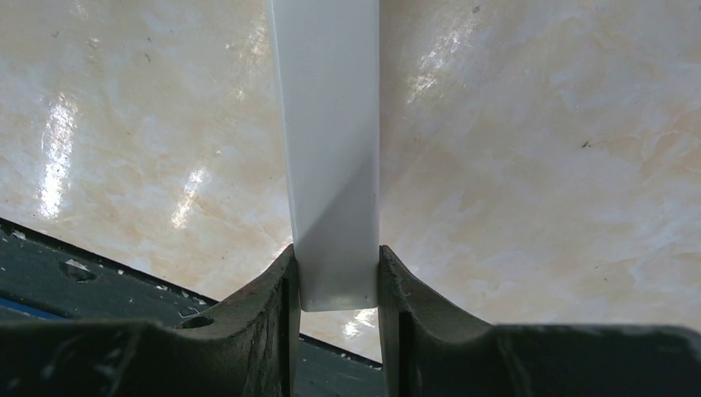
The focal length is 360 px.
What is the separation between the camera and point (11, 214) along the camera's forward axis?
0.17m

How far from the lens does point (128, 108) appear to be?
0.14 m

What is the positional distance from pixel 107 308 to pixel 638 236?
29.7 cm

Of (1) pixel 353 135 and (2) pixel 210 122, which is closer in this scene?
(1) pixel 353 135

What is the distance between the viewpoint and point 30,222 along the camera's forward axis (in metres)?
0.18

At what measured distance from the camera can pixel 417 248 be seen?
0.602 ft

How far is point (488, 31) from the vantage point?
121mm

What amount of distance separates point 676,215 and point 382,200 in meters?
0.14

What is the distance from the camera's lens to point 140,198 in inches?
6.56

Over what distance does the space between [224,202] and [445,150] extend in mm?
103

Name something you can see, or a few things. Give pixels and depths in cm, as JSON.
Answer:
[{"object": "glossy beige marbled tabletop", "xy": [58, 141], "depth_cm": 14.9}]

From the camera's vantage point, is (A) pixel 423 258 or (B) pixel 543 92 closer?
(B) pixel 543 92

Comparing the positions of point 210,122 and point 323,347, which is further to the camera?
point 323,347

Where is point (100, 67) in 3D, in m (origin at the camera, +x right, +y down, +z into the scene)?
(-0.092, -0.049, 0.130)

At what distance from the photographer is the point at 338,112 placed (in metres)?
0.10

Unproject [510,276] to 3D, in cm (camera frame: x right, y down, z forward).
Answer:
(8.8, 4.2, 19.6)

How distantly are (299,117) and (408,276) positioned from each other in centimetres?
5.6

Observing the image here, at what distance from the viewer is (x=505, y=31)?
121mm
